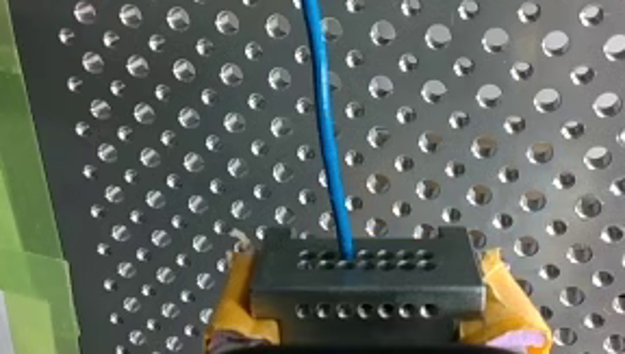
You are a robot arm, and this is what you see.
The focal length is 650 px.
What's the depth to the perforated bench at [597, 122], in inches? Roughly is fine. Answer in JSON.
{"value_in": 9}

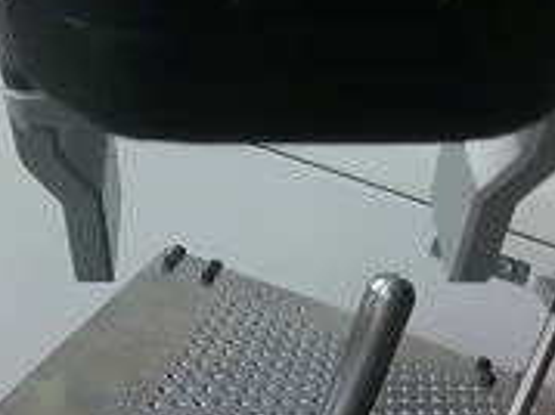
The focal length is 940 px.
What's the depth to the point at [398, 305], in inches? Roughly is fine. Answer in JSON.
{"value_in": 9}

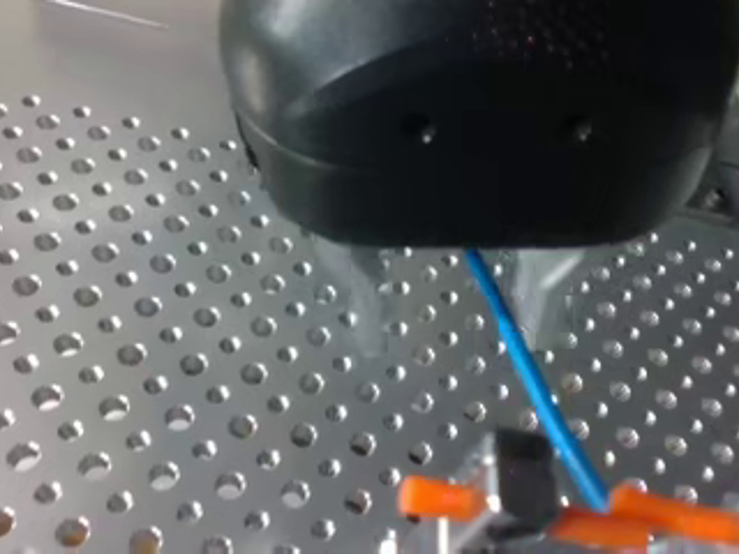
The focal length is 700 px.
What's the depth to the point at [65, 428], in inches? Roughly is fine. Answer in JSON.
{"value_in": 9}

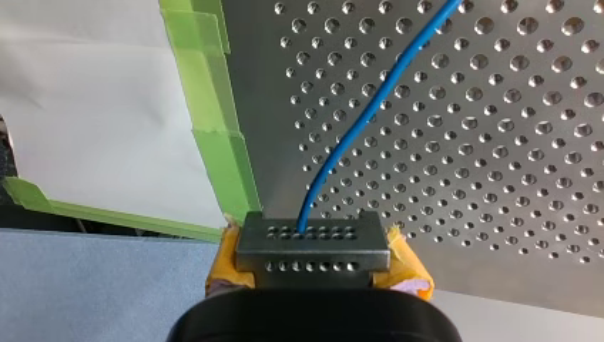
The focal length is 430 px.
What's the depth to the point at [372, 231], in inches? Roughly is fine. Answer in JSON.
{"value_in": 5}

